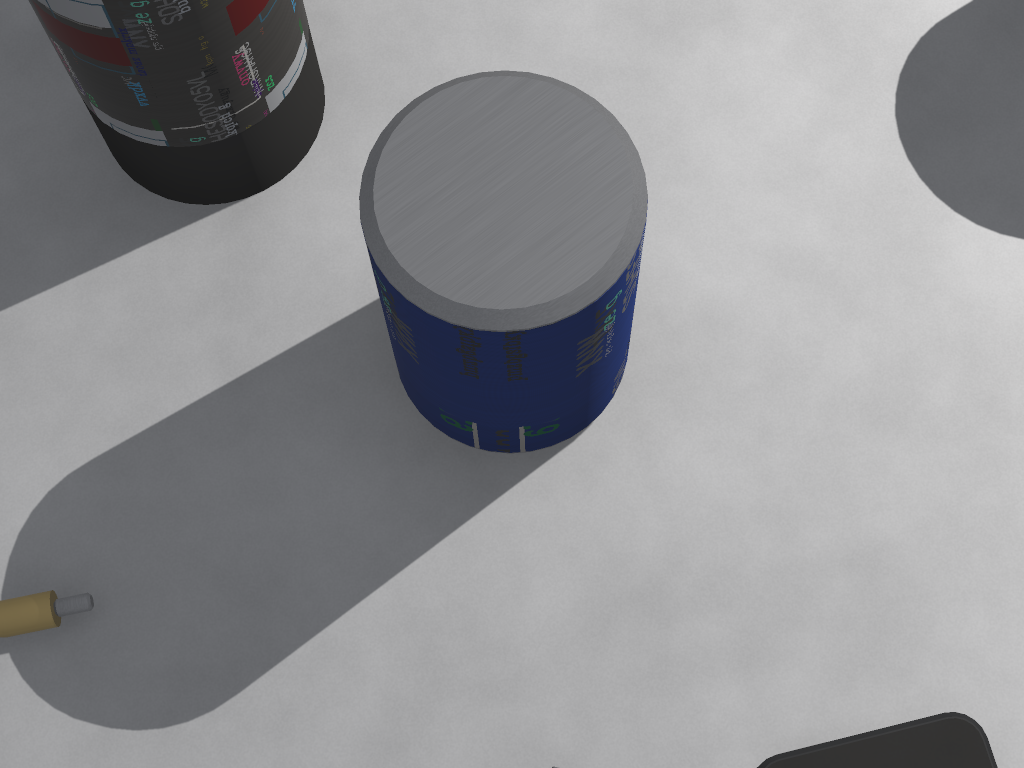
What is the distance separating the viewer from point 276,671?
469 millimetres

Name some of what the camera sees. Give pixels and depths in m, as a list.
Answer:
- plug [39, 612]: 0.465 m

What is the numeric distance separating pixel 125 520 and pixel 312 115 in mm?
145

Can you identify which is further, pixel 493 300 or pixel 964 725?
pixel 964 725

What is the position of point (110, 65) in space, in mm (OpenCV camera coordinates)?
(-113, -90, 443)

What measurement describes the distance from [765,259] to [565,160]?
0.13 m

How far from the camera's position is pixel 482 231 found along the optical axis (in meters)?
0.40

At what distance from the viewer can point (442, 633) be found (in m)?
0.47

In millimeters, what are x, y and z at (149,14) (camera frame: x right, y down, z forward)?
(-96, -98, 417)

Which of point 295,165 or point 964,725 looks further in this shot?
point 295,165

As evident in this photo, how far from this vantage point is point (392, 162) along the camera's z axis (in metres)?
0.40

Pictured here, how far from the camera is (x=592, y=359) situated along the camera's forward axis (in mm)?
433

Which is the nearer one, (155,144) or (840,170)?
(155,144)

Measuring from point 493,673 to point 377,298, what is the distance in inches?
5.00

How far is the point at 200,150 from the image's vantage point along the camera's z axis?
48.8 cm

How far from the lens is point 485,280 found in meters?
0.39

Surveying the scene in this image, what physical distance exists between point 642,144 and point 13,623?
9.88 inches

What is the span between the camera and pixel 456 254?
0.39 meters
